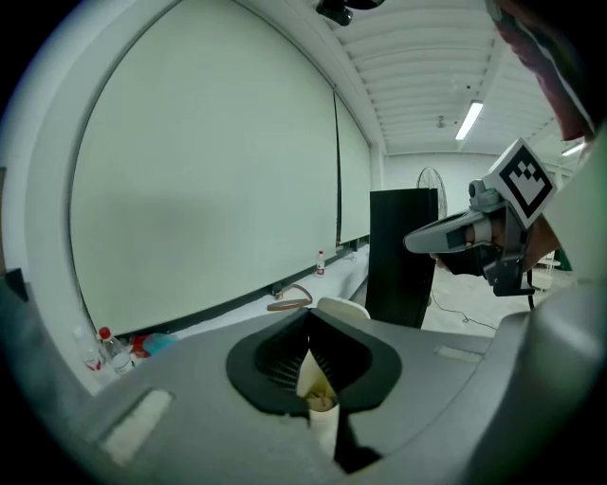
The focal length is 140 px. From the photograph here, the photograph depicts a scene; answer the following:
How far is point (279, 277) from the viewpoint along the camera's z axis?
0.843 m

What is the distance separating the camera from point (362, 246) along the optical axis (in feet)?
8.149

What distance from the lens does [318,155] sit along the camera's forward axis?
1062mm

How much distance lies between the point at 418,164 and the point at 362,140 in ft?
6.028

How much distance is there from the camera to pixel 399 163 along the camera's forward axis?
9.597 feet

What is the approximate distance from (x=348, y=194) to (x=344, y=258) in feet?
2.540

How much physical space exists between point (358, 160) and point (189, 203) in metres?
2.219

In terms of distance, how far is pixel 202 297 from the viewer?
0.490 meters

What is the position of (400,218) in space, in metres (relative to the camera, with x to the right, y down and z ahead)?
(0.546, -0.133, 0.728)

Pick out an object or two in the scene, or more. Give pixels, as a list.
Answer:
- bin [320, 403]

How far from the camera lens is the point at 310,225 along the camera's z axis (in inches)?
41.49

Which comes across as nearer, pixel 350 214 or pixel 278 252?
pixel 278 252

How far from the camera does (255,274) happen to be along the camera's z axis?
2.317ft

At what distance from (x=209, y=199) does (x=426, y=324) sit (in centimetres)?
178.0

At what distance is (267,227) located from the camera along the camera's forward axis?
746mm

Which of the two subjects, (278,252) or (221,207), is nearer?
(221,207)

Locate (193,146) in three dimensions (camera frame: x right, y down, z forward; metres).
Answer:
(-0.421, -0.362, 0.402)

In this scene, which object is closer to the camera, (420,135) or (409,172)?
(420,135)
